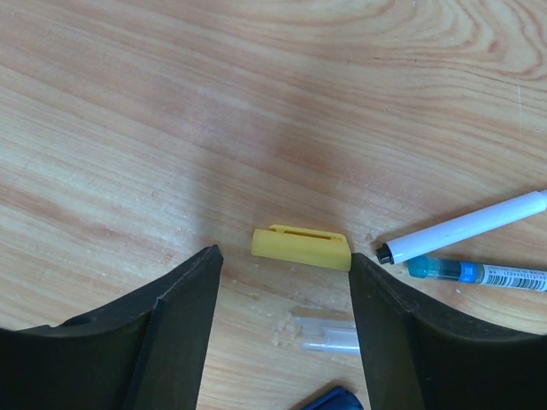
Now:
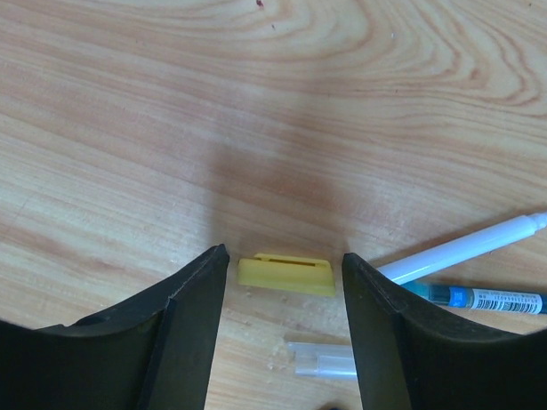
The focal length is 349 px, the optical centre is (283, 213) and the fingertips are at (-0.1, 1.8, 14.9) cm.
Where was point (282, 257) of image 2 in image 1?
[297, 229]
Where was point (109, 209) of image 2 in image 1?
[117, 173]
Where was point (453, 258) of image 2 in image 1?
[463, 233]
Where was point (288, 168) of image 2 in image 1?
[303, 136]
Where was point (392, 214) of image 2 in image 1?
[405, 187]
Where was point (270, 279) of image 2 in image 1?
[282, 250]
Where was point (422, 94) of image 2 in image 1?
[440, 65]
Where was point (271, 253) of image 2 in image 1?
[285, 224]
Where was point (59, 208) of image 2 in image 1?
[63, 170]
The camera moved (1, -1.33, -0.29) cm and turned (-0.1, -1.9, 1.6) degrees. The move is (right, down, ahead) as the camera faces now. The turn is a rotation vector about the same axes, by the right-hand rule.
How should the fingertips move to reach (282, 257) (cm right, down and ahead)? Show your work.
In image 1: (297, 229)
Lens distortion: small
With the camera's turn undone = (297, 229) rotated by (0.1, 1.9, -1.6) degrees = (309, 228)
Disparity in y = 228 - 257 = -29 px
Pixels from centre = 228 - 213 = 15 px
Depth = (focal length · move down - pixels from centre · move ahead) / disparity = (349 · (-1.33) - 15 · (-0.29)) / (-29) = (-464.17 - (-4.35)) / (-29) = -459.82 / (-29) = 15.9 cm
Right of the camera = (x - centre x) · depth / focal length = (282 - 283) · 15.9 / 349 = 0.0 cm
Down from the camera = (y - centre y) · depth / focal length = (257 - 213) · 15.9 / 349 = 2.0 cm
From the fingertips = (right, down, depth) - fingertips = (0.0, 2.0, 15.9) - (-0.1, 1.8, 14.9) = (0.1, 0.2, 1.0) cm
Would the fingertips close on that exact spot? yes
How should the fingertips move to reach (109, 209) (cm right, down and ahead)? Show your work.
In image 1: (117, 173)
Lens distortion: small
With the camera's turn undone = (117, 173) rotated by (0.1, 1.9, -1.6) degrees = (130, 177)
Disparity in y = 177 - 209 = -32 px
Pixels from centre = 177 - 213 = -36 px
Depth = (focal length · move down - pixels from centre · move ahead) / disparity = (349 · (-1.33) - (-36) · (-0.29)) / (-32) = (-464.17 - 10.44) / (-32) = -474.61 / (-32) = 14.8 cm
Right of the camera = (x - centre x) · depth / focal length = (109 - 283) · 14.8 / 349 = -7.4 cm
Down from the camera = (y - centre y) · depth / focal length = (209 - 213) · 14.8 / 349 = -0.2 cm
From the fingertips = (right, down, depth) - fingertips = (-7.4, -0.2, 14.8) - (-0.1, 1.8, 14.9) = (-7.3, -2.0, -0.1) cm
Would the fingertips close on that exact spot? no
